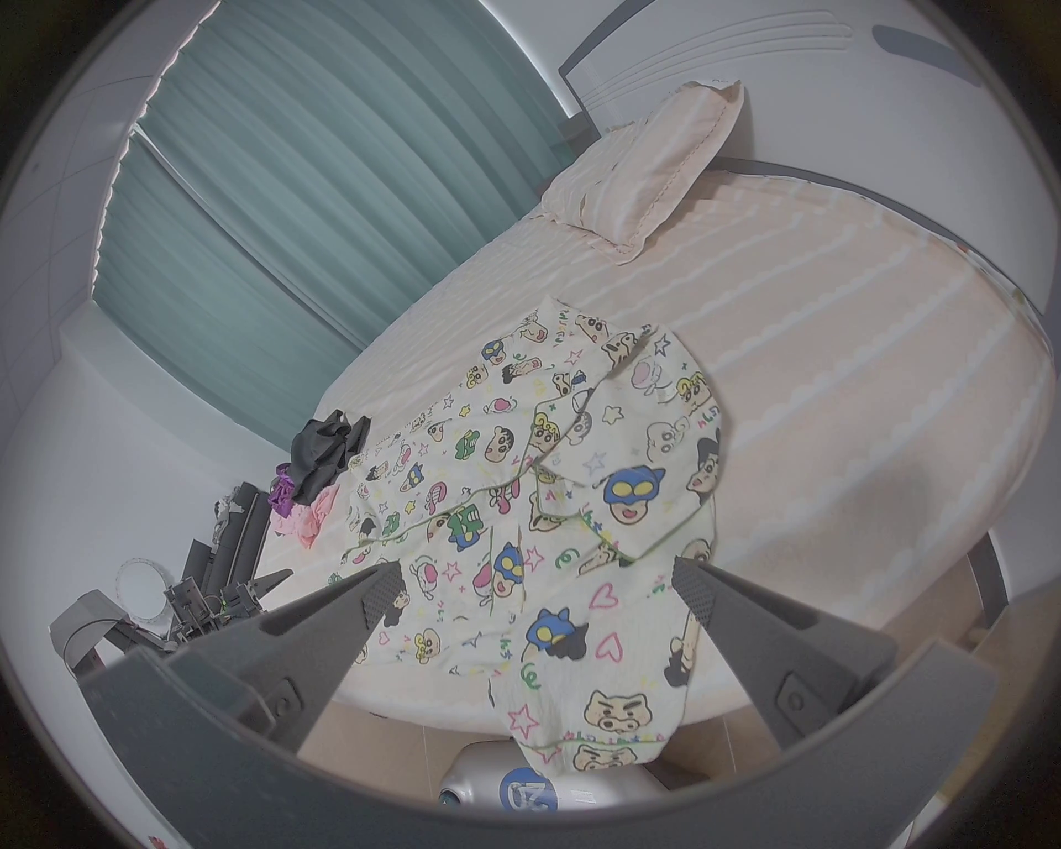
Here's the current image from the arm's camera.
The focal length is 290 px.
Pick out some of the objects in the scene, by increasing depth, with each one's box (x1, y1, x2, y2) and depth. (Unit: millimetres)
white cartoon print shirt: [335, 298, 721, 774], 264 mm
pink cloth: [270, 484, 339, 550], 558 mm
black cloth: [287, 410, 370, 506], 662 mm
purple cloth: [268, 463, 295, 518], 670 mm

